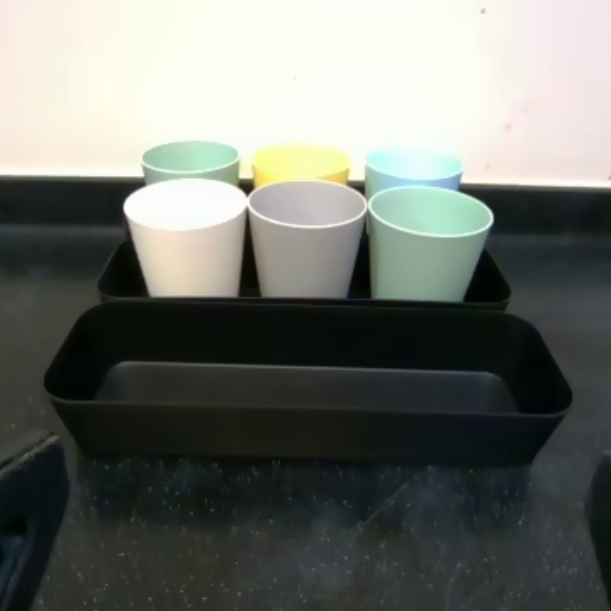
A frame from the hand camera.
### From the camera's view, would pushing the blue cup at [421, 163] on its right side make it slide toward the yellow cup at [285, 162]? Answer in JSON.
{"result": "yes"}

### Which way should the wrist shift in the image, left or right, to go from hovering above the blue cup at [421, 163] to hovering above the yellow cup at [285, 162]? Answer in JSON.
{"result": "left"}

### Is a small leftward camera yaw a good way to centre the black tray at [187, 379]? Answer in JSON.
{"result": "yes"}

